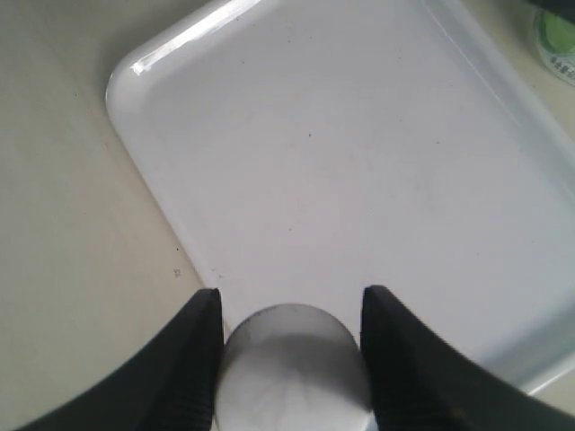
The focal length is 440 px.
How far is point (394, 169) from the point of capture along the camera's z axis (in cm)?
24.1

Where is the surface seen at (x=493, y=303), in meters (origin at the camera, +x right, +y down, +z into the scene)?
(0.105, 0.053, 0.225)

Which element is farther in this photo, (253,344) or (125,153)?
(125,153)

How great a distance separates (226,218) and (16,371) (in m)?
0.14

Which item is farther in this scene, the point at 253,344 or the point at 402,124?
the point at 402,124

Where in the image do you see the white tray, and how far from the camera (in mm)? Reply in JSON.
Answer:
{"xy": [341, 135], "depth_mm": 247}

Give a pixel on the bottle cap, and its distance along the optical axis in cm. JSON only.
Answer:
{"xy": [292, 368], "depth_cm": 8.8}

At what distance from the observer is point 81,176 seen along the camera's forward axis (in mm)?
259

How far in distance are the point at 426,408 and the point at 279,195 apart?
0.596 ft

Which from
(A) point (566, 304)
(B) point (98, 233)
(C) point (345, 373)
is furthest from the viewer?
(B) point (98, 233)

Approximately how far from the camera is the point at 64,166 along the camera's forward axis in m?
0.26

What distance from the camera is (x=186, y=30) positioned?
0.26 m

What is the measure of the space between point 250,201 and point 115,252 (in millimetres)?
81

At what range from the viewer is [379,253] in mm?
235

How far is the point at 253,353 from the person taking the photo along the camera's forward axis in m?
0.08

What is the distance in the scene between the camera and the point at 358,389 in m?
0.07

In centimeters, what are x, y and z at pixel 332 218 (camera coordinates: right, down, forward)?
(2.5, 1.1, 24.0)

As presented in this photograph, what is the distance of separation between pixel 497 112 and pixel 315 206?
0.359ft

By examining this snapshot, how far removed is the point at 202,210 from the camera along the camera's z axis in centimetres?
24.8
